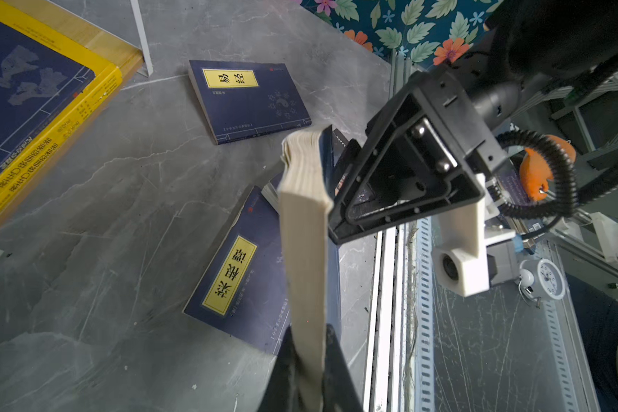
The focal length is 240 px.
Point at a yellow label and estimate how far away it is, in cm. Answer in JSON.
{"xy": [227, 283], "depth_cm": 30.9}
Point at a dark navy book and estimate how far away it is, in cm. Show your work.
Position in the image: (248, 95)
Endpoints: (242, 62), (257, 136)
Span in pixels = sqrt((257 - 242)^2 + (136 - 62)^2) = 76 px
Actual span: about 13.6 cm
Depth = focal length * actual span / span in pixels = 240 * 13.6 / 76 = 42.9 cm
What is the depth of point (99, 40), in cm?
33.0
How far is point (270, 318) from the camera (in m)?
0.324
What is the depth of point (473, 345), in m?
0.445
